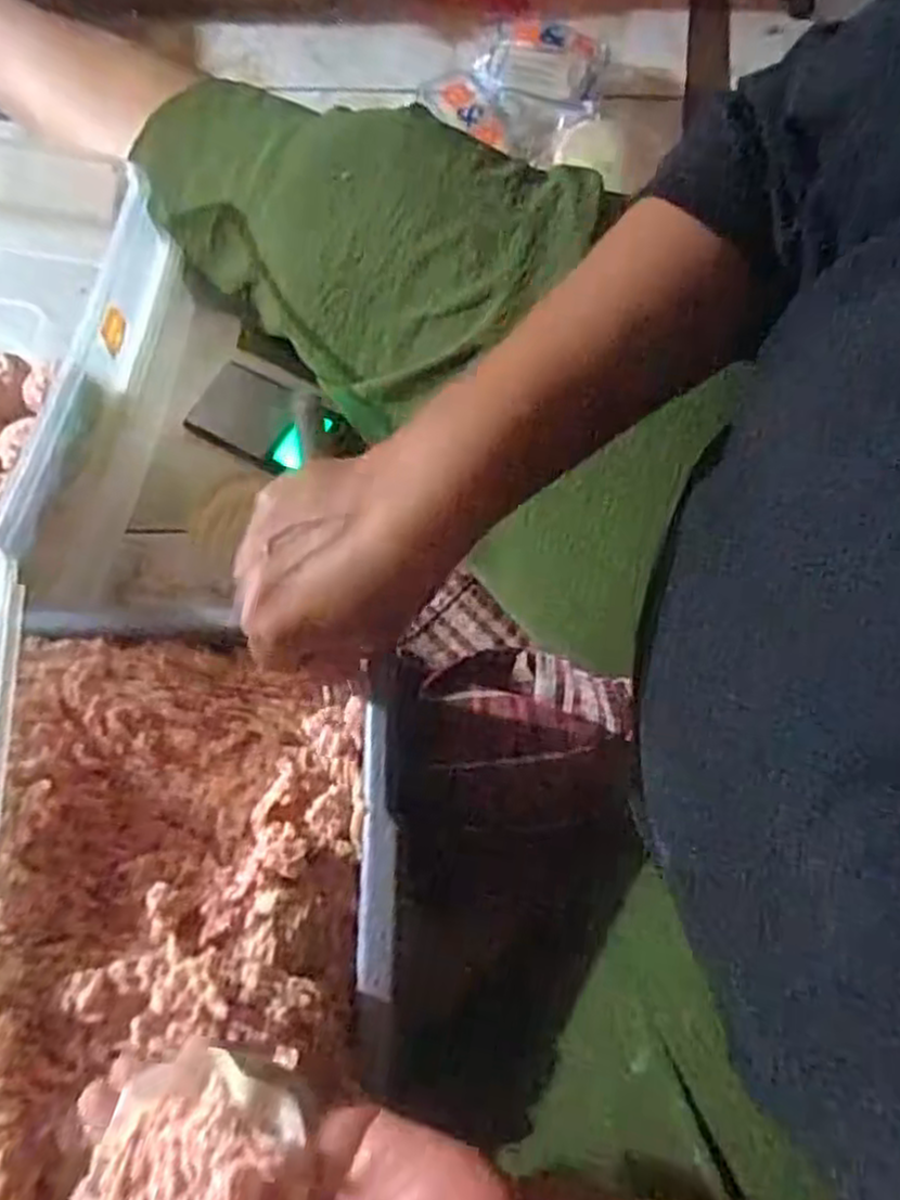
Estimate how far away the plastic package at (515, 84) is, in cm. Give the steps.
Edge pixels: (471, 52), (592, 121)
Real size ~ 11.3 cm
Size in the image = sqrt((592 - 471)**2 + (121 - 52)**2) = 139 px
Focal length ~ 810 px
Distance from the camera = focal length * real size / size in the image = 810 * 11.3 / 139 = 65.8 cm
